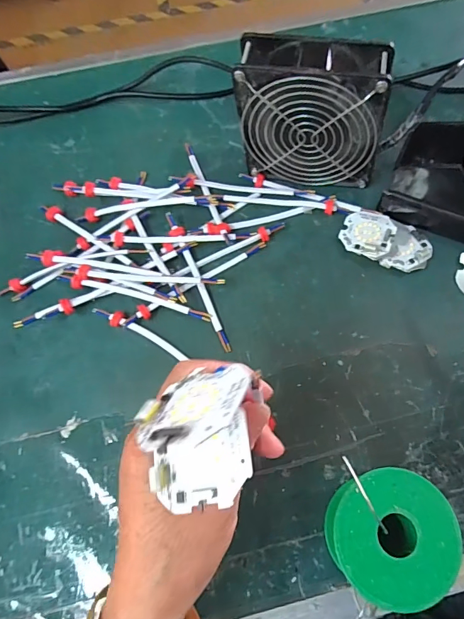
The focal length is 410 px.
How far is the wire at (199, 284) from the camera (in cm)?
35.7
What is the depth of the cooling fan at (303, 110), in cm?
35.2
